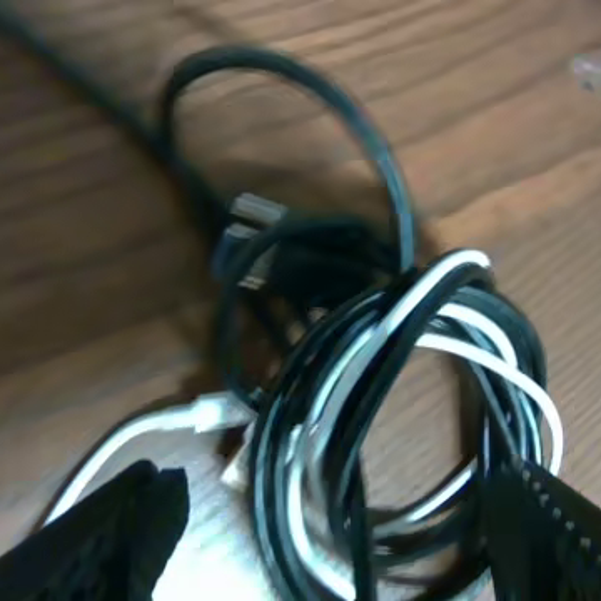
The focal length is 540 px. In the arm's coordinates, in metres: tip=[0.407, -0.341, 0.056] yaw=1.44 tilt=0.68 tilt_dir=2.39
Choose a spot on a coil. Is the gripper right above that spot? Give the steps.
Coil: at (374, 376)
Where the gripper would land: (264, 452)
Offset right in the picture ≈ 0.023 m
Offset up in the picture ≈ 0.019 m
Picture right, in the arm's axes = (cos(yaw), sin(yaw)) = (cos(1.44), sin(1.44)) = (0.130, 0.991)
Picture up, in the arm's axes = (-sin(yaw), cos(yaw)) = (-0.991, 0.130)
Move = offset right × picture right + offset up × picture up = 0.023 × (0.130, 0.991) + 0.019 × (-0.991, 0.130) = (-0.016, 0.025) m
Target = tip + move = (0.407, -0.341) + (-0.016, 0.025) = (0.391, -0.316) m
Length of the move = √((-0.016)² + 0.025²) = 0.030 m
Lined up (within 0.02 m)? 0.030 ≥ 0.02, so no
